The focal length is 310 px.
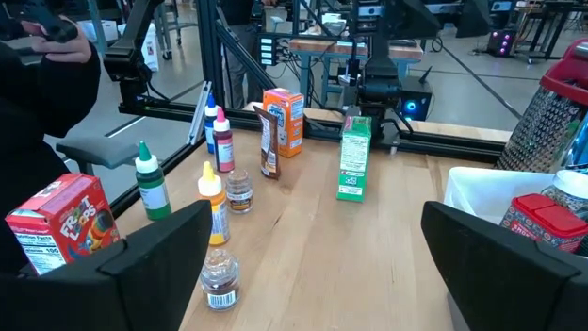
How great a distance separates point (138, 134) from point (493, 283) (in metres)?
2.900

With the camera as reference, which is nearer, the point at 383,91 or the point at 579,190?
the point at 579,190

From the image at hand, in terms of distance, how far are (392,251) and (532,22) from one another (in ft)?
20.563

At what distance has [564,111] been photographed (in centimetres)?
43.7

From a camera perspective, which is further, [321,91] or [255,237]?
[321,91]

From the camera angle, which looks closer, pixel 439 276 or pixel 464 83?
pixel 439 276

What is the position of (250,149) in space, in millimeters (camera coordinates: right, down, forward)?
(-93, -34, 646)

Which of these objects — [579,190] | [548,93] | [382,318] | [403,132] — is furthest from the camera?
[403,132]

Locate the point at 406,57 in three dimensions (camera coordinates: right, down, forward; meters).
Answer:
(0.659, -0.635, 1.780)

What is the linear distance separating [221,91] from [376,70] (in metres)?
0.351

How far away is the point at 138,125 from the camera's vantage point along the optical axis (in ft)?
9.069

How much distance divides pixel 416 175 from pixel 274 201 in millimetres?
275

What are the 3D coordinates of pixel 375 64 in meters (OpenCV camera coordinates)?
(0.156, -0.193, 0.583)

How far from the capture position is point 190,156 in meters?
0.618

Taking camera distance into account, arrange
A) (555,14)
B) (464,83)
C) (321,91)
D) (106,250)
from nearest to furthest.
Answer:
(106,250) → (321,91) → (464,83) → (555,14)

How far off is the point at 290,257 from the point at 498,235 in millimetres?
336

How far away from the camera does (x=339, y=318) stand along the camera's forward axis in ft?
1.065

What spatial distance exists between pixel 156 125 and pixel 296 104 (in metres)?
2.532

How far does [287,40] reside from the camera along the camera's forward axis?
1924 mm

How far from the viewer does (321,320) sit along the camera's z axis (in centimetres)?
32.3

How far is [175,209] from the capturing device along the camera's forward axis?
0.473 metres

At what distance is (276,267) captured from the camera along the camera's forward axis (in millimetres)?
381

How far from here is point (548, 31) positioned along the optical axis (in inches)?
189.41
